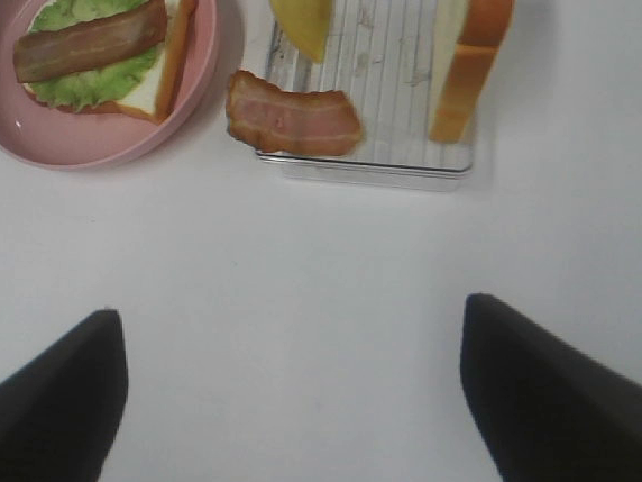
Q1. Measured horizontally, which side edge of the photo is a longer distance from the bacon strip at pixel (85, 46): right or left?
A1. Right.

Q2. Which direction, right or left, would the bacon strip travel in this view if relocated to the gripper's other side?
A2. Right.

